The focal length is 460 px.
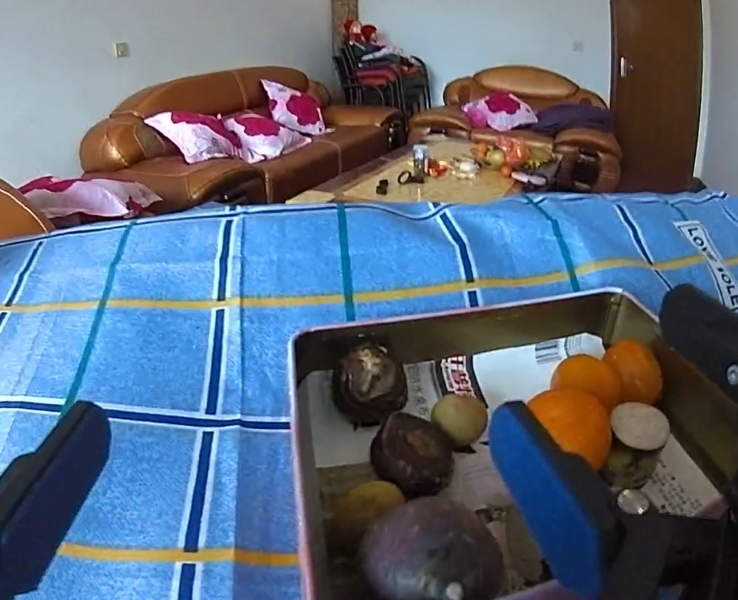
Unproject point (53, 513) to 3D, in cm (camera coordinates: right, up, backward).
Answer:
(-5.9, -4.3, -6.7)

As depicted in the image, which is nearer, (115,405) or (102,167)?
(115,405)

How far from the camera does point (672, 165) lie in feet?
10.879

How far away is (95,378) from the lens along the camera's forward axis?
0.746ft

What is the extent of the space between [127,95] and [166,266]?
2546mm

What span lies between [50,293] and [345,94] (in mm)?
3918

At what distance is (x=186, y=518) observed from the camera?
0.171 m

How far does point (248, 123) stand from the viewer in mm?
2336

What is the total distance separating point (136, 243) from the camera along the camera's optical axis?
0.291 m

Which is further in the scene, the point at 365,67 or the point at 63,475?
the point at 365,67

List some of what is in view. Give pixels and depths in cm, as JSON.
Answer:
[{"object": "blue checked cloth", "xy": [176, 354], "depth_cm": 24.7}]

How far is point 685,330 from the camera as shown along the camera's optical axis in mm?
112

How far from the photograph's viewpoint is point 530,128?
2.968 metres

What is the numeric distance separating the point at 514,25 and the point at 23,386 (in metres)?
4.234

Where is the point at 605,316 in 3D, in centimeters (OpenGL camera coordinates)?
(14.8, -1.2, -26.0)

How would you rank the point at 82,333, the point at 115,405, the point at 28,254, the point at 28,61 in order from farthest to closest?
the point at 28,61 > the point at 28,254 > the point at 82,333 > the point at 115,405

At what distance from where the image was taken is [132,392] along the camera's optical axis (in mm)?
227

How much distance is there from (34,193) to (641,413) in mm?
1492
